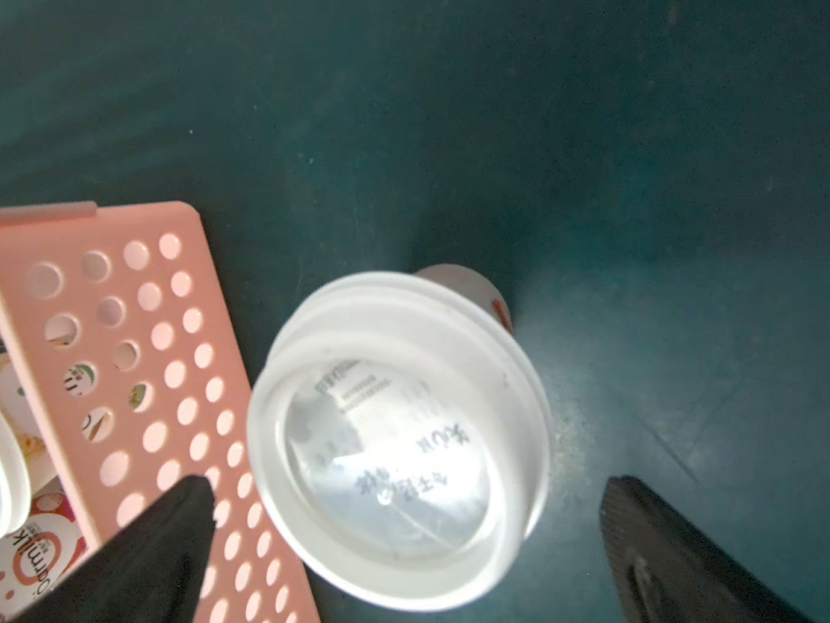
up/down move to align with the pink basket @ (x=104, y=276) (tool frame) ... Up 28 mm.
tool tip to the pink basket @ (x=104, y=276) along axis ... 54 mm.
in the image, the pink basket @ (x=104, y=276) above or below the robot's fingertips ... Above.
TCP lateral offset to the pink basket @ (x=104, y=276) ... Left 96 mm.
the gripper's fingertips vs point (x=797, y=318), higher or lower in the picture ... Lower.
